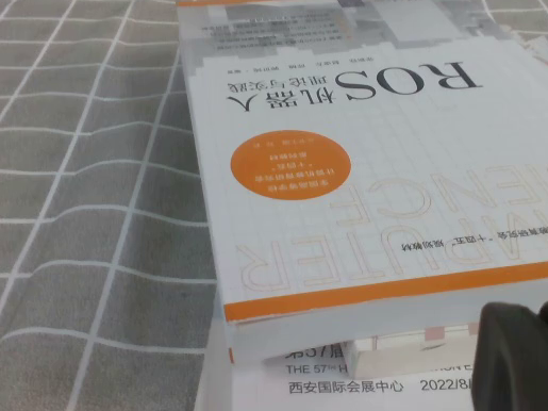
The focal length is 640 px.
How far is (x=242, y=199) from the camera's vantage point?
0.261 m

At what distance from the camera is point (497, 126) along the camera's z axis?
11.84 inches

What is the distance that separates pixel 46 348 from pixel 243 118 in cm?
13.3

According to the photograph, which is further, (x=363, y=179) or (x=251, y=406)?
(x=363, y=179)

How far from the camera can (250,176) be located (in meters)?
0.273

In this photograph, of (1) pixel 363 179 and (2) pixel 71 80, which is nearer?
(1) pixel 363 179

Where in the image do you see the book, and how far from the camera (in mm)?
(375, 186), 266 mm

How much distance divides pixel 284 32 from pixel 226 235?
0.170 meters

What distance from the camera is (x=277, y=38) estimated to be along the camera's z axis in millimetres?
366

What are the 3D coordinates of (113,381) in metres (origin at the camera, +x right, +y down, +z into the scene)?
(-0.062, 0.068, 0.252)

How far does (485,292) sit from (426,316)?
0.074 ft

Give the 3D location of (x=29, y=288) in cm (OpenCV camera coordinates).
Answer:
(-10.8, 3.7, 28.8)

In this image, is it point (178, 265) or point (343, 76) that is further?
point (343, 76)

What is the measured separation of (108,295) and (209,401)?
0.235ft

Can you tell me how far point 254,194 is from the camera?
0.864ft

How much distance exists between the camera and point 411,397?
0.232 metres

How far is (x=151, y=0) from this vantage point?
530 millimetres

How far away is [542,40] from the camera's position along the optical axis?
16.95 inches
